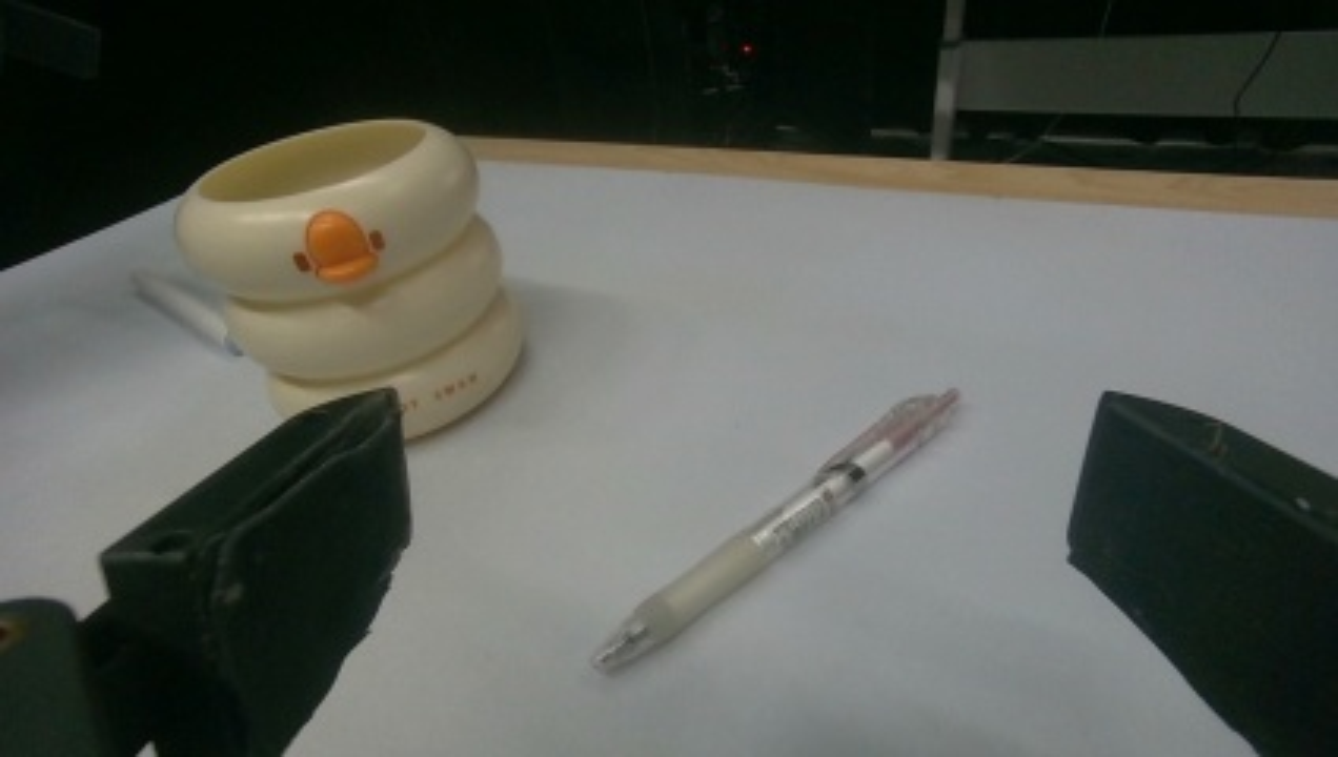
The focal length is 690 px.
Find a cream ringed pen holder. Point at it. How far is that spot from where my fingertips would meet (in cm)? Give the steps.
Where the fingertips would meet: at (722, 418), depth ≈ 11.2 cm
Cream ringed pen holder: at (332, 228), depth ≈ 20.5 cm
Ahead = object depth - fingertip depth = 20.5 - 11.2 = 9.3 cm
Right of the fingertips ≈ -11.0 cm
Down from the fingertips ≈ -5.1 cm
Distance = √(ahead² + right² + down²) = √(9.3² + (-11.0)² + (-5.1)²) = 15.3 cm
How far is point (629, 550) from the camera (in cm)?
21.0
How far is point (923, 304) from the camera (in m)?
0.294
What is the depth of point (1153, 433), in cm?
7.0
